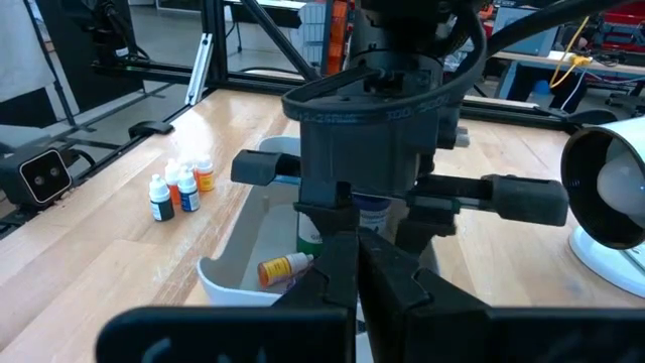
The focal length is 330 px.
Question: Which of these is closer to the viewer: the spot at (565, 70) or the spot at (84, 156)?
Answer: The spot at (84, 156)

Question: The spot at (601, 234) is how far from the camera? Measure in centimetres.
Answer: 29.2 cm

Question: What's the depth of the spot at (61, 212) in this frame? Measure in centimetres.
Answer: 32.4 cm

